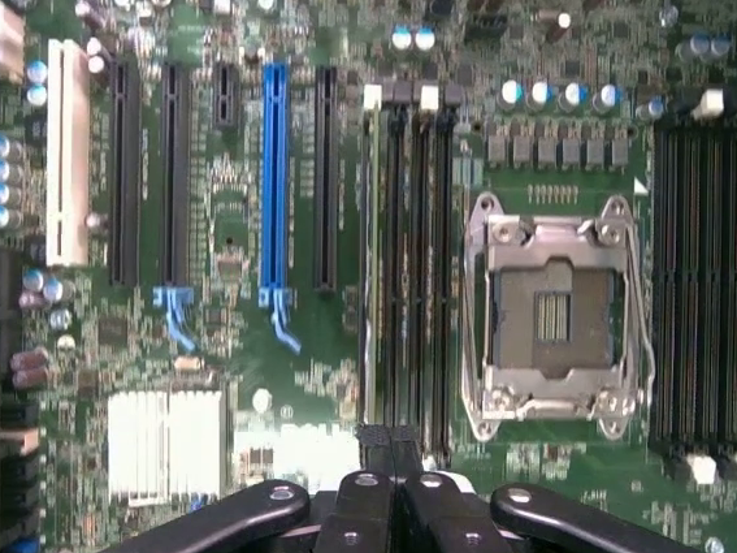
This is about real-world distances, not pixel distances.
Q: need distance the spot at pixel (516, 212) to the spot at pixel (512, 470)
A rough figure will do.
A: 0.11 m
Q: Estimate the distance that separates the spot at pixel (381, 109) and the spot at pixel (593, 273). A rough figure will do.
A: 0.11 m
Q: Quick one: depth of the spot at pixel (112, 318)? A rough figure will do.
A: 0.21 m
Q: What's the camera depth reading for the spot at pixel (321, 402)? A rough figure will do.
A: 0.21 m
Q: Tell me the distance from the viewpoint to the spot at pixel (731, 502). A rough figure will do.
A: 0.22 m
Q: the depth at the spot at pixel (381, 109)? A rough figure will do.
A: 0.21 m
Q: please estimate depth for the spot at pixel (516, 212)
A rough figure will do.
A: 0.22 m
